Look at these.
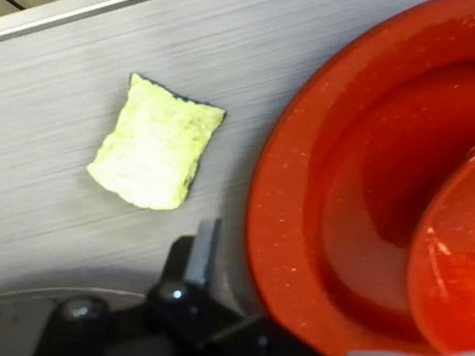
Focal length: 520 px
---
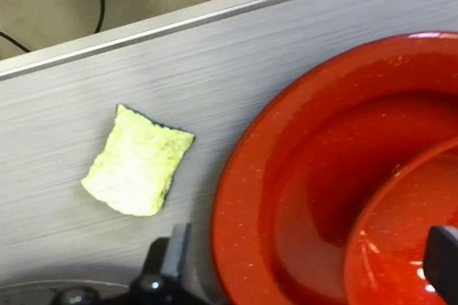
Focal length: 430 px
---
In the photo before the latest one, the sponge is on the left.
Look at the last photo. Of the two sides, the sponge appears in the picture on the left.
